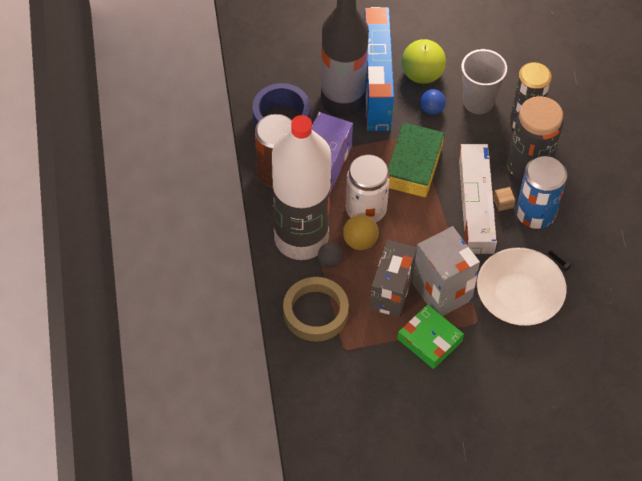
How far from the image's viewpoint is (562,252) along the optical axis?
2385 mm

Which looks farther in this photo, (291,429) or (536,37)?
(536,37)

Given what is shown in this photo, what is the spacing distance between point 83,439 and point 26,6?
1788mm

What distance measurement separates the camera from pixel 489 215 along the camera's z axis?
2.375 m

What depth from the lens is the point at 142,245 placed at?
3.108m

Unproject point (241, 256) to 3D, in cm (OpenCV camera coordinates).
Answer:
(-16.6, 3.3, 309.7)

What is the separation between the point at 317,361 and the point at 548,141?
50.9cm

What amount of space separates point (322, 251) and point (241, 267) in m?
0.766

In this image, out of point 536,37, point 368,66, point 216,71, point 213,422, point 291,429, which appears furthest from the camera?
point 216,71

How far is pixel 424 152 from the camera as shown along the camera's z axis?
7.976 feet

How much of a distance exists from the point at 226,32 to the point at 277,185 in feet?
1.635

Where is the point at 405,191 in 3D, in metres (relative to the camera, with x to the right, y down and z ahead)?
(0.140, -0.080, 2.435)

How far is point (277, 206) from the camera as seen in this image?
227.1 centimetres

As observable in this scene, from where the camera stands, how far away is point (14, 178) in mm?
3193

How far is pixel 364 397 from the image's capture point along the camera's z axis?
2.247 metres

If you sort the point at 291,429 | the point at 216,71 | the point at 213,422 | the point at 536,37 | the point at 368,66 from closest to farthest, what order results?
the point at 291,429 < the point at 368,66 < the point at 536,37 < the point at 213,422 < the point at 216,71

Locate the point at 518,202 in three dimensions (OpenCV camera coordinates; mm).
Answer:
(320, -62, 2401)

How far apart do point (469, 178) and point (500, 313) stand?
0.242 metres

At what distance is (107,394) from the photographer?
242.1 cm

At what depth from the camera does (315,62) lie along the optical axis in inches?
101.61

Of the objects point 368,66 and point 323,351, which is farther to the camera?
point 368,66

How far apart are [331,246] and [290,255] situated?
0.071 metres
